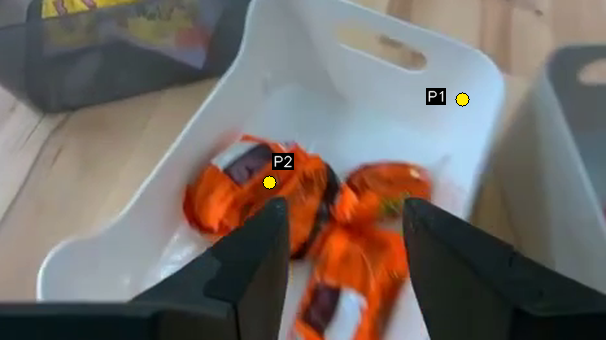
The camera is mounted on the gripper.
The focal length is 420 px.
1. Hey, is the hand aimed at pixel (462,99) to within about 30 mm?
no
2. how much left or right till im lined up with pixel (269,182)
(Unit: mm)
I'd say 33 mm left.
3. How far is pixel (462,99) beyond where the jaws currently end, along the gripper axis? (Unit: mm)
That'd be 128 mm.
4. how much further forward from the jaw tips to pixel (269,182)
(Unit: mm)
Pixel (269,182): 117 mm.
